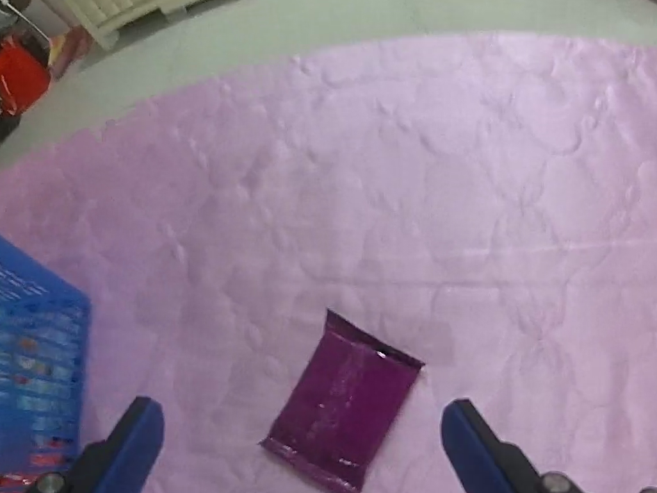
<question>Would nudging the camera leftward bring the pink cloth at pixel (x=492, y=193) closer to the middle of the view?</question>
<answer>No</answer>
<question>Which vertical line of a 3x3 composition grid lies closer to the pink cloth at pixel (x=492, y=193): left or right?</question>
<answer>Right</answer>
